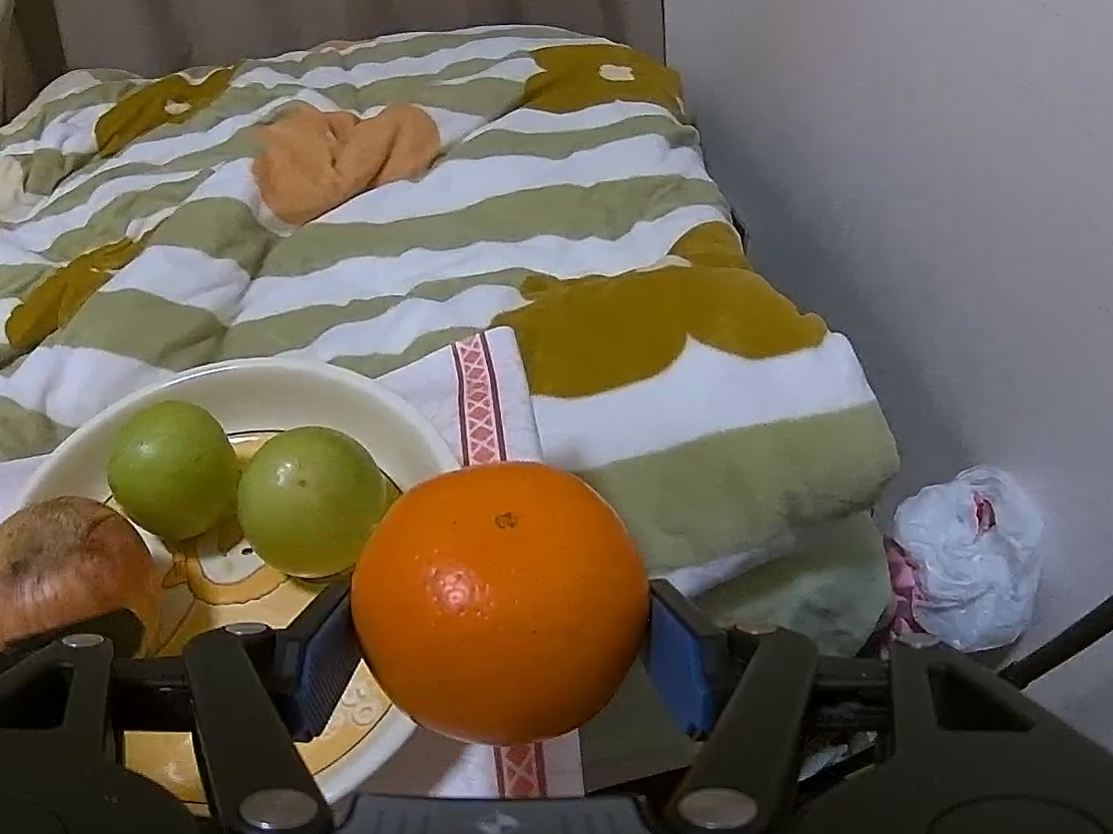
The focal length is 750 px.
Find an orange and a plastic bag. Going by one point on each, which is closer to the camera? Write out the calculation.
Orange: at (498, 588), depth ≈ 11.3 cm
Plastic bag: at (972, 534), depth ≈ 52.9 cm
Compare the depths: 11.3 < 52.9
Closer to the camera: orange
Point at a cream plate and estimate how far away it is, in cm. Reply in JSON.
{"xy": [214, 584], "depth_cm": 26.8}
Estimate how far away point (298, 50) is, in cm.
110.0
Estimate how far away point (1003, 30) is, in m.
0.415
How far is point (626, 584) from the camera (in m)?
0.121
